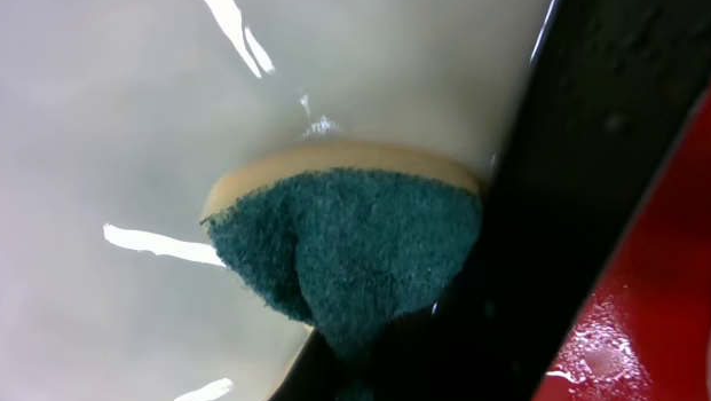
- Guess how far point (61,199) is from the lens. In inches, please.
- approx. 4.3in
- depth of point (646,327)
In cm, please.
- approx. 10.6cm
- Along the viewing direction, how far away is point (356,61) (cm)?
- approx. 8.8cm
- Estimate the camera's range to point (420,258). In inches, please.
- approx. 3.1in
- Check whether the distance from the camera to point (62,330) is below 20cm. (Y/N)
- Y
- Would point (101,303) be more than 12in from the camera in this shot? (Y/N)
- N
